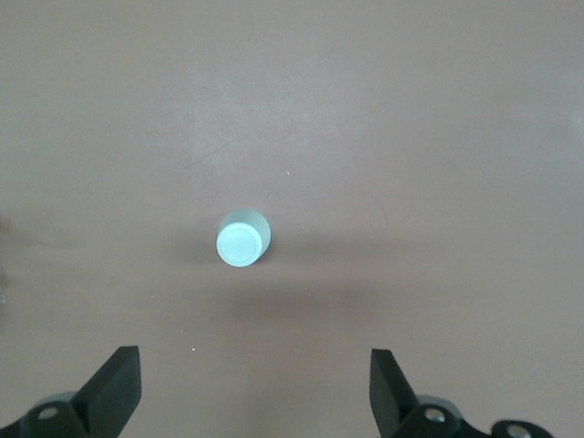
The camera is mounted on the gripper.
The remaining forward travel before the fingers are even with the light blue cup seen at column 246, row 234 is 316 millimetres.
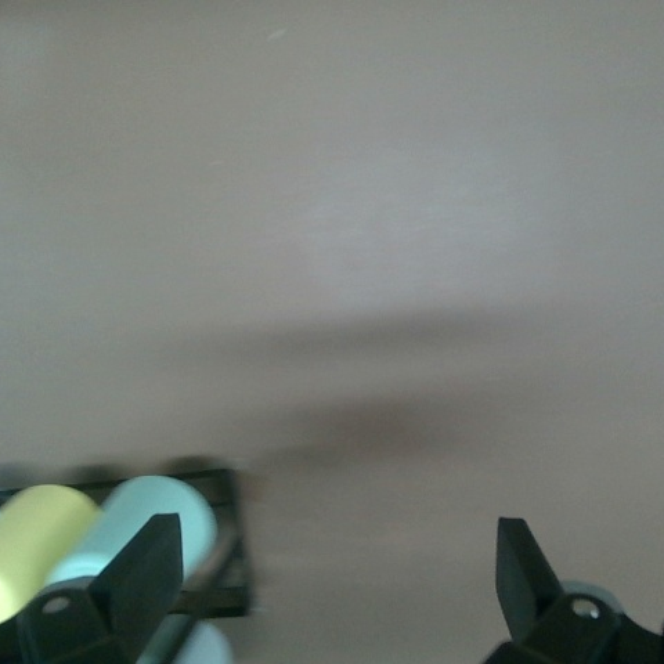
The remaining forward travel before the fingers are even with the light blue cup seen at column 144, row 497 is 195 millimetres.
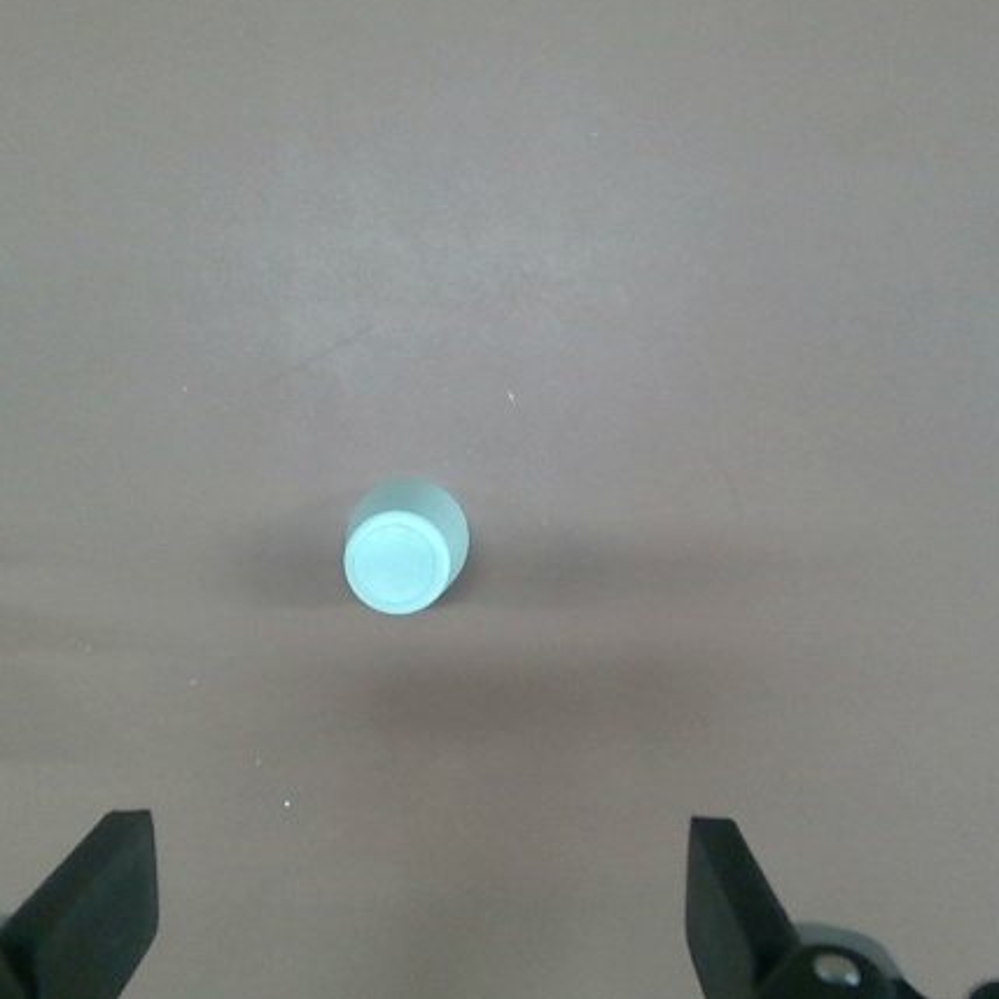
The remaining forward travel before the fingers are even with the light blue cup seen at column 409, row 531 is 313 millimetres.
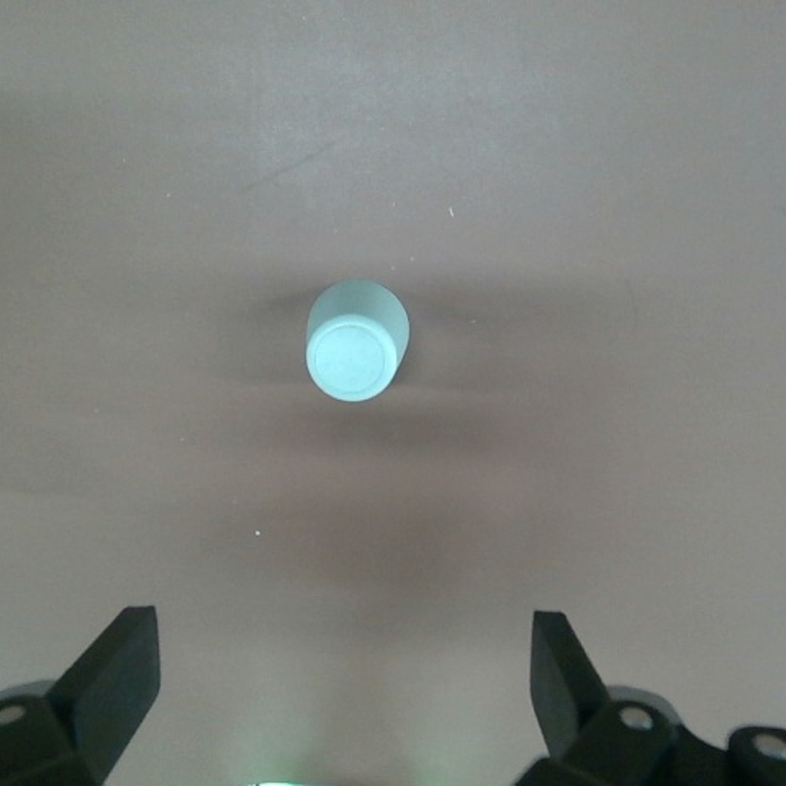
The remaining forward travel before the fingers are even with the light blue cup seen at column 359, row 328 is 229 millimetres.
